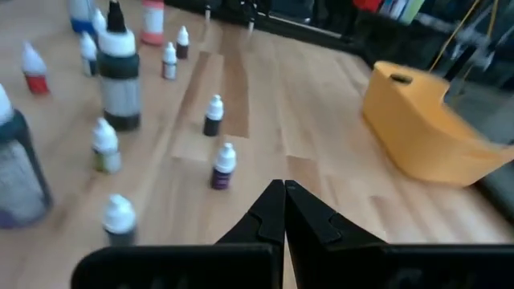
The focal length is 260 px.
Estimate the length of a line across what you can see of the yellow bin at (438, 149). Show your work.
Physical size ≈ 19.8 cm
Edges: (371, 74), (478, 179)
Size in the image = √((478 - 371)² + (179 - 74)²) = 150 px
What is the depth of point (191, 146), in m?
0.274
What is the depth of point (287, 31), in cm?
67.4
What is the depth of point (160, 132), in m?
0.279
